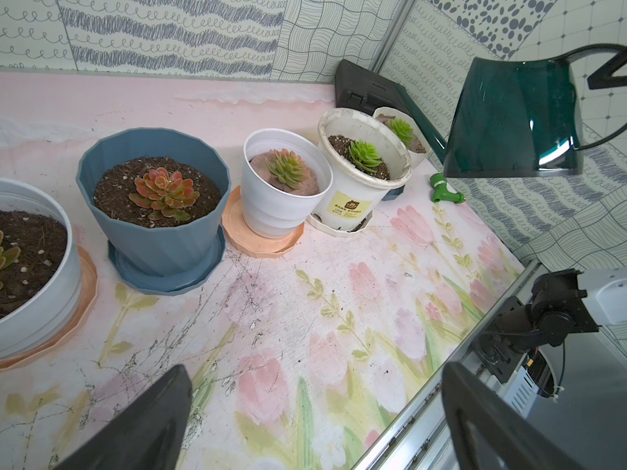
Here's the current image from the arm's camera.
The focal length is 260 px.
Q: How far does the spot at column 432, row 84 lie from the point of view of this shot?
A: 30.9 in
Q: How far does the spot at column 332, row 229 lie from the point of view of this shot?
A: 18.6 in
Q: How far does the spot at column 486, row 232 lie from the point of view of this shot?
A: 26.8 in
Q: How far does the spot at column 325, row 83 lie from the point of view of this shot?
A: 32.9 in
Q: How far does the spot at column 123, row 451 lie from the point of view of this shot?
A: 2.6 in
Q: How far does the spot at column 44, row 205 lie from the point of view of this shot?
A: 9.4 in
